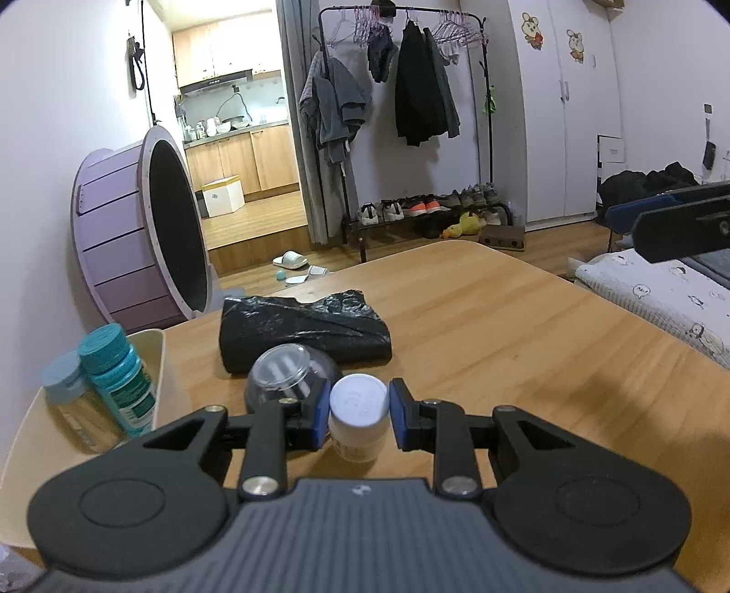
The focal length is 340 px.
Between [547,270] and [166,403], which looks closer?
[166,403]

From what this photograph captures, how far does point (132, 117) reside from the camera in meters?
1.480

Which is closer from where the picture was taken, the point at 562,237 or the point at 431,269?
the point at 431,269

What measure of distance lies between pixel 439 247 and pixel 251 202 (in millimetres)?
3076

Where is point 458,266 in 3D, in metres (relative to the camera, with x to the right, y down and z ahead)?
(0.131, -0.054, 0.437)

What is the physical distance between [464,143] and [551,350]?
2186 mm

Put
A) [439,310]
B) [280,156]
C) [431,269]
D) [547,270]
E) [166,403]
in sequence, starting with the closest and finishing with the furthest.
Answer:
1. [166,403]
2. [439,310]
3. [431,269]
4. [547,270]
5. [280,156]

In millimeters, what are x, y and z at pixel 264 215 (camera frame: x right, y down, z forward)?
(-740, -712, 2521)

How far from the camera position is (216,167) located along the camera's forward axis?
9.839 ft

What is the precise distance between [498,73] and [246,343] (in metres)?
2.193

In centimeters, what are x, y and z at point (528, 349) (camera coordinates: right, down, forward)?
(14.8, 3.7, 27.2)

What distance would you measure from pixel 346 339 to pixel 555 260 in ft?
5.639

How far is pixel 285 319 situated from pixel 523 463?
0.837ft

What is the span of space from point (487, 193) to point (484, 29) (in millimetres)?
1133

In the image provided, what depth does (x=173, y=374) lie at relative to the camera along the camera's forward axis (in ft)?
0.737

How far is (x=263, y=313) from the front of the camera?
30.1 centimetres

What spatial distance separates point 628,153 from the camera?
73.48 inches

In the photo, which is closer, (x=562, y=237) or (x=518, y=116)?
(x=518, y=116)

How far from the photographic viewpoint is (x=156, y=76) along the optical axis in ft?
6.265

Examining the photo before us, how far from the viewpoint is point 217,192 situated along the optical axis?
2.772m

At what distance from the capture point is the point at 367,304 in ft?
1.248

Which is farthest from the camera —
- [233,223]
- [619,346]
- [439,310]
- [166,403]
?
[233,223]

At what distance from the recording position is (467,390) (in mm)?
244
